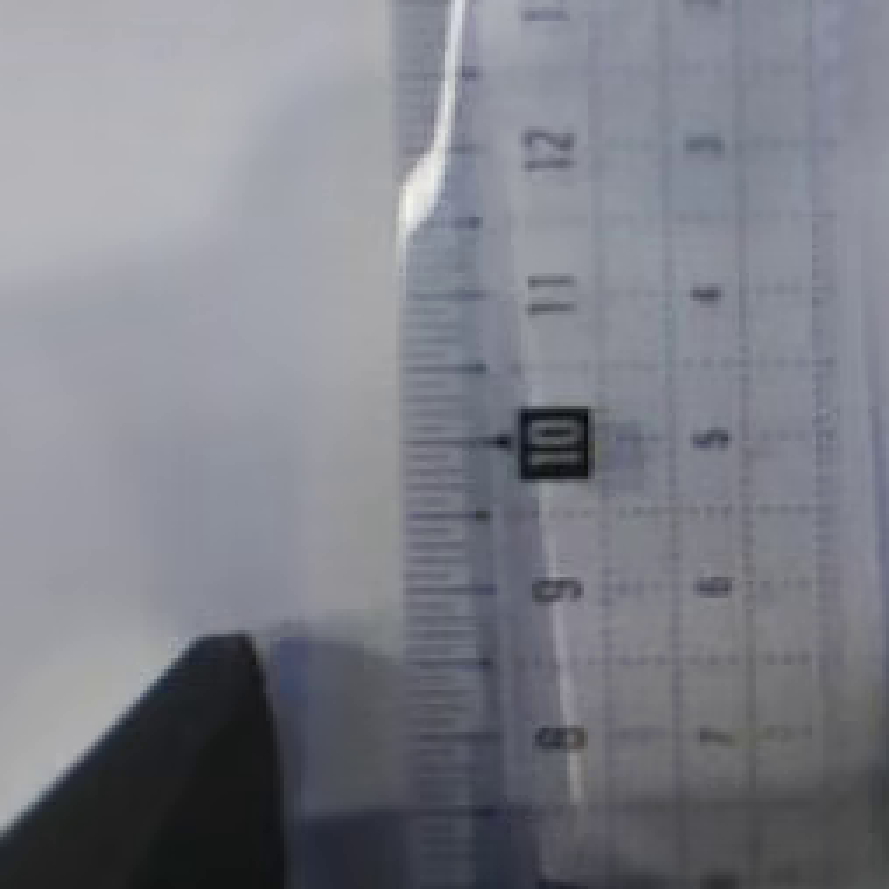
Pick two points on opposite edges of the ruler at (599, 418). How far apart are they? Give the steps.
Physical size ≈ 3.3 cm
Endpoints: (403, 422), (861, 413)
Apparent size = √((861 - 403)² + (422 - 413)²) = 458 px
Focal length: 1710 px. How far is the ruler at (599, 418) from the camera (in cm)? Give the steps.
Distance from the camera = focal length × physical size / apparent size = 1710 × 3.3 / 458 = 12.3 cm
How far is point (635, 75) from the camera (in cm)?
11.8
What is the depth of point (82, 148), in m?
0.120
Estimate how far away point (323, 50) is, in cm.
11.9
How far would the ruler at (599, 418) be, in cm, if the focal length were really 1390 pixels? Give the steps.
Distance from the camera = focal length × physical size / apparent size = 1390 × 3.3 / 458 = 10.0 cm
